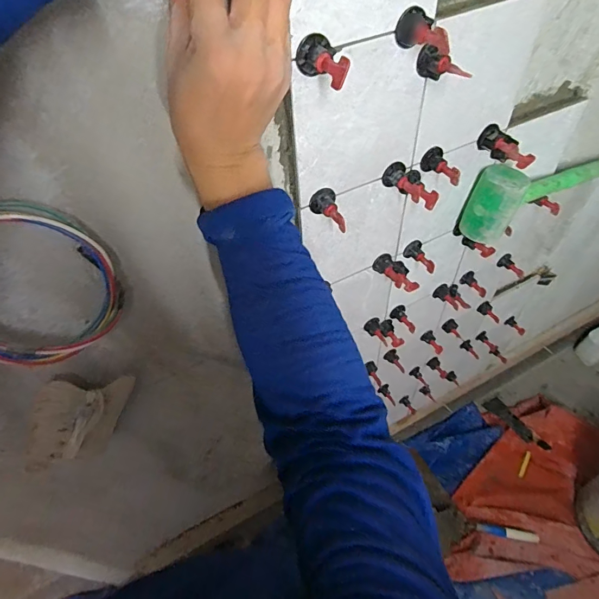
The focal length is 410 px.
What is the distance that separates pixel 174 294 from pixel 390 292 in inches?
14.18

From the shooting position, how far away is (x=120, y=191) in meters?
0.360

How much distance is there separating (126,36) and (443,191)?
41.1cm

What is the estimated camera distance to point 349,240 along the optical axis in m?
0.523

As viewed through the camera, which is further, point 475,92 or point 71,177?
point 475,92

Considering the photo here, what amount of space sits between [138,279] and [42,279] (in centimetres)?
8.7

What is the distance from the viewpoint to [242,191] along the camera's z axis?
1.003ft

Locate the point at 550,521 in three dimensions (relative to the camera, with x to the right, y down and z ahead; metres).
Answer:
(0.886, 0.782, 1.435)

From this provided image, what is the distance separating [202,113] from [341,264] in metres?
0.318

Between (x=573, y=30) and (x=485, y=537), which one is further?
(x=485, y=537)

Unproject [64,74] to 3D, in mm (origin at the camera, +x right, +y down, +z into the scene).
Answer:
(-166, -159, 288)

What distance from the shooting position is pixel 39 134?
305 mm

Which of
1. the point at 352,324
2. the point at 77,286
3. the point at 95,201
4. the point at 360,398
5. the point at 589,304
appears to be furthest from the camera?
the point at 589,304

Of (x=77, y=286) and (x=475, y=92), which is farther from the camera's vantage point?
(x=475, y=92)

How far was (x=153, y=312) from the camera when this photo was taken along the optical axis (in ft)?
1.572

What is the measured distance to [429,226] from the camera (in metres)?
0.585

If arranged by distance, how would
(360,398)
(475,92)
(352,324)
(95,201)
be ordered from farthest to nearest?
1. (352,324)
2. (475,92)
3. (95,201)
4. (360,398)

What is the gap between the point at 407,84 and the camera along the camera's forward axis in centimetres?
40.3

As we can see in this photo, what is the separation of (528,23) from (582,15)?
0.112 m

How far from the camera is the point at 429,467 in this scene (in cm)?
148.9

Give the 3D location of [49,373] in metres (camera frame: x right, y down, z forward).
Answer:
(-0.279, 0.083, 0.456)

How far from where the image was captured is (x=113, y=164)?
34.4cm

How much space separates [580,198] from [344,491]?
0.811 metres
